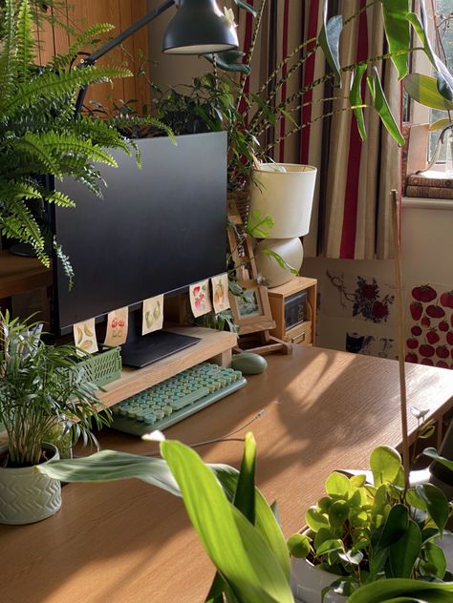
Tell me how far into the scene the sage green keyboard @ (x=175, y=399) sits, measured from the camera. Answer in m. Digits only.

2.989

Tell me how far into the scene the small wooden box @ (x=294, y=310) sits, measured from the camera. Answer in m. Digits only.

3.784

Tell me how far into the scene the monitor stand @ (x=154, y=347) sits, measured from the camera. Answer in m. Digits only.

3.111

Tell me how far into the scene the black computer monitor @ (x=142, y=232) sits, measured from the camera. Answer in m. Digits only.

3.017

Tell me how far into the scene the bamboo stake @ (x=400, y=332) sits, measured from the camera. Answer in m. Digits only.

1.847

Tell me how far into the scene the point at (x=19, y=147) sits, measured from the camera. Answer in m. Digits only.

2.428

